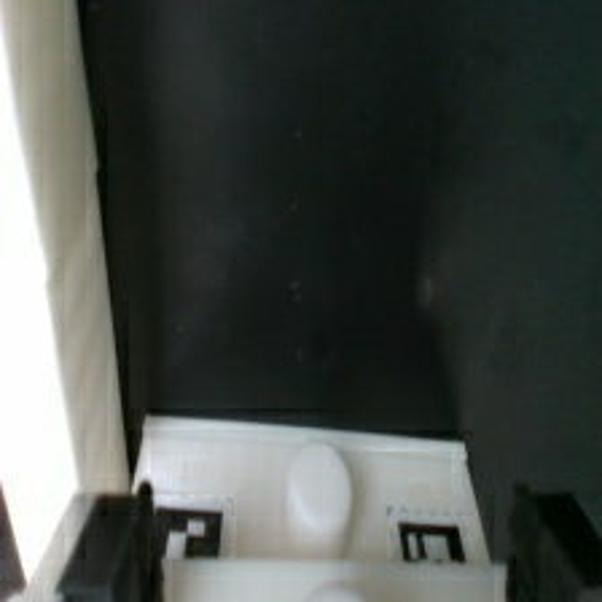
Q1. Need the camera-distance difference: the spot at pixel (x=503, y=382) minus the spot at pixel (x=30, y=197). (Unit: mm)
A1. 59 mm

